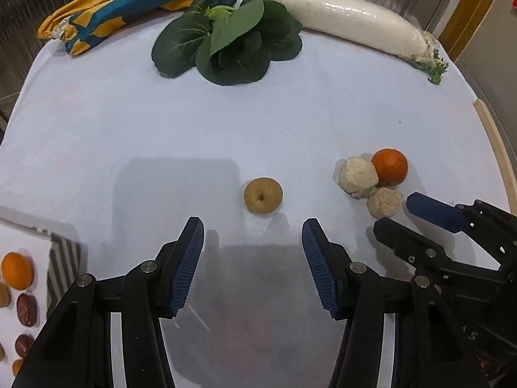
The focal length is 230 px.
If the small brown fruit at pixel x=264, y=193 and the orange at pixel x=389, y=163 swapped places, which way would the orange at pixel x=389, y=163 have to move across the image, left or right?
left
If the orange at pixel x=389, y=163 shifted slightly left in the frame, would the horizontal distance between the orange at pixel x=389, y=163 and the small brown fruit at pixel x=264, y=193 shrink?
yes
